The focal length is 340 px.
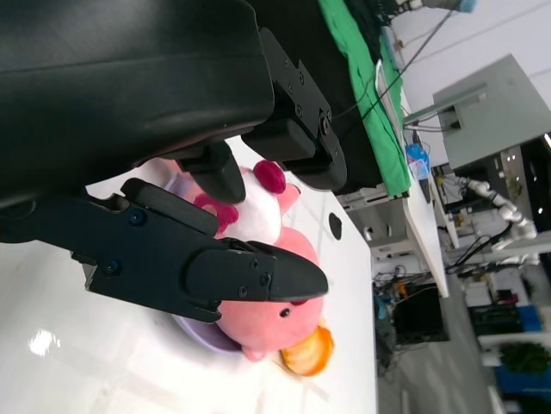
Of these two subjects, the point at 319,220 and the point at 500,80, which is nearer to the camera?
the point at 319,220

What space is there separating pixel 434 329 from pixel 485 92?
1.859 m

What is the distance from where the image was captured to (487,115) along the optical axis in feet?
4.642

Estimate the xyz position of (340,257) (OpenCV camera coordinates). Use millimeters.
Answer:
(124, 103, 702)

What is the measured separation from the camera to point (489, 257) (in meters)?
2.488

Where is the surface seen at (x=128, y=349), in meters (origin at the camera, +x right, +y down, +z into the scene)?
(-0.118, 0.111, 0.264)

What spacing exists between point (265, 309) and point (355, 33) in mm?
882

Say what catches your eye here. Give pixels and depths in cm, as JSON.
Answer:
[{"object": "doll", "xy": [295, 243], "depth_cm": 32.8}]

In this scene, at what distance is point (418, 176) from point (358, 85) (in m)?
0.744

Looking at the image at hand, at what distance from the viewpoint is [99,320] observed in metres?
0.251

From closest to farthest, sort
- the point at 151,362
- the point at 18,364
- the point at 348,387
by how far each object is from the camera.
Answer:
the point at 18,364
the point at 151,362
the point at 348,387

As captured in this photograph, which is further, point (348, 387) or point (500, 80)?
point (500, 80)

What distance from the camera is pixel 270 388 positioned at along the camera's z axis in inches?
15.72

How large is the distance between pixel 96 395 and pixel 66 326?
0.053 m

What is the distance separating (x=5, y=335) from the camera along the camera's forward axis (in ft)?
0.662

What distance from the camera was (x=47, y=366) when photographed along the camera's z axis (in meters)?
0.215

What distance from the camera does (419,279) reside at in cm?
276.3

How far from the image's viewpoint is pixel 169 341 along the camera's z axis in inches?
11.73
